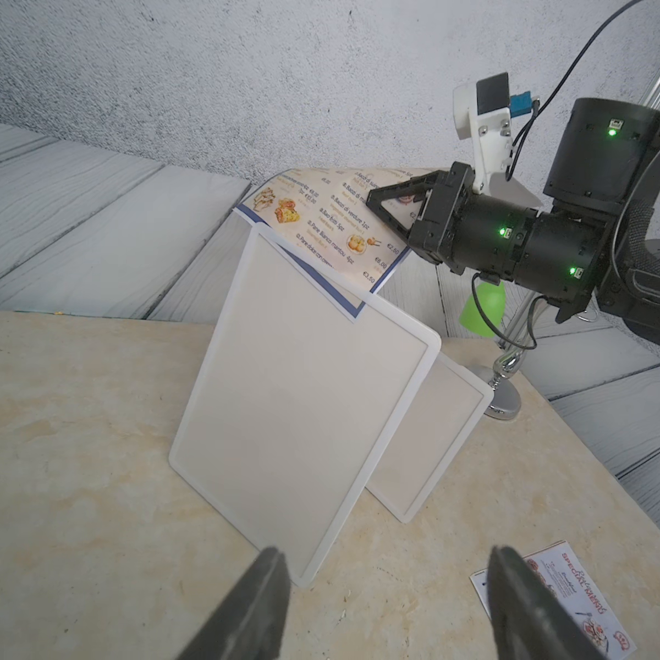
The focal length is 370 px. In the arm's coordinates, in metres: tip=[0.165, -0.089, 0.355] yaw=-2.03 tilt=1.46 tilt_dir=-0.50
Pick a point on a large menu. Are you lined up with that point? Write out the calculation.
Large menu: at (328, 215)
Going straight down, the gripper lands: below the image
Error right in the image ≈ -0.044 m
Error up in the image ≈ 0.297 m
Image right, in the arm's axes = (cos(yaw), sin(yaw)) = (cos(-2.03), sin(-2.03)) = (-0.443, -0.896)
Image up, in the arm's axes = (-sin(yaw), cos(yaw)) = (0.896, -0.443)
Move = error right × image right + error up × image up = -0.044 × (-0.443, -0.896) + 0.297 × (0.896, -0.443) = (0.286, -0.092) m
Target = tip + move = (0.165, -0.089) + (0.286, -0.092) = (0.451, -0.181) m
Length of the move = √(0.286² + (-0.092)²) = 0.300 m
Lined up (within 0.02 m)? 0.300 ≥ 0.02, so no
